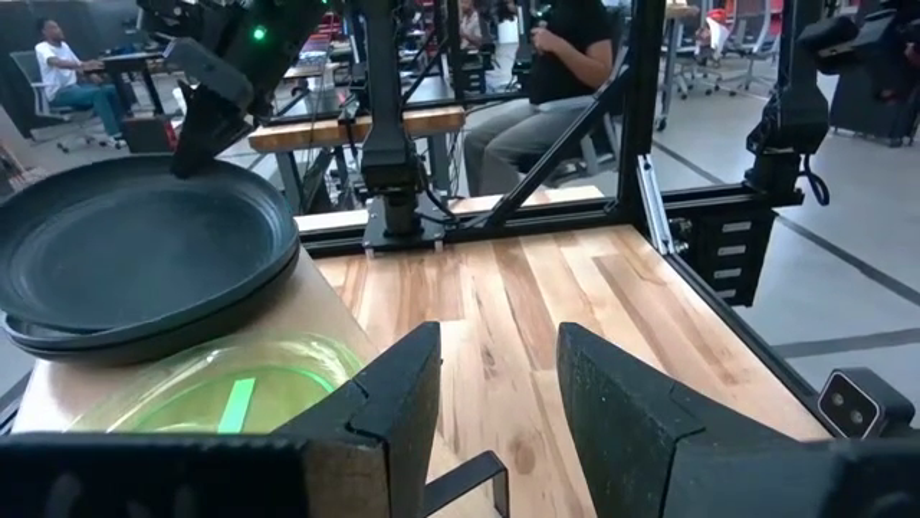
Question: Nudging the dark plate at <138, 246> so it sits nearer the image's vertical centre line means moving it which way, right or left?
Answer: right

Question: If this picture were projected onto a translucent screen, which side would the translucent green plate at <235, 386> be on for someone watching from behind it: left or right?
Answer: right

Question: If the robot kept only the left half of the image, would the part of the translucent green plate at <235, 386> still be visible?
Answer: yes

